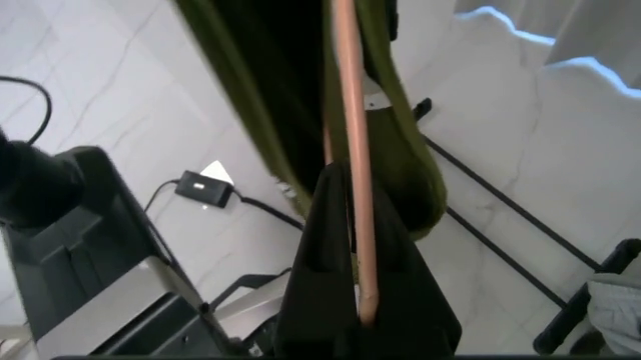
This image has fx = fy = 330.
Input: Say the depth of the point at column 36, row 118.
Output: The estimated depth of the point at column 36, row 118 from the camera is 1.6m.
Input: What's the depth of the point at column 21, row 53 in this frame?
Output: The scene depth at the point at column 21, row 53 is 1.9m.
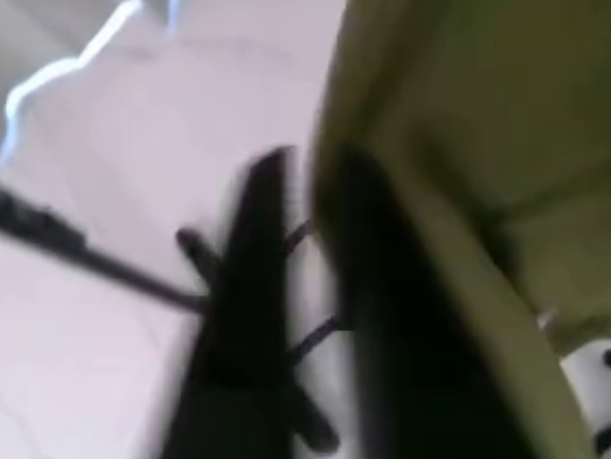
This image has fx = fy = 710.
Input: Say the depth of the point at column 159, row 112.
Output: The estimated depth of the point at column 159, row 112 from the camera is 1.3m.
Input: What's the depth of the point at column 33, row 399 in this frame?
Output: The scene depth at the point at column 33, row 399 is 1.2m.
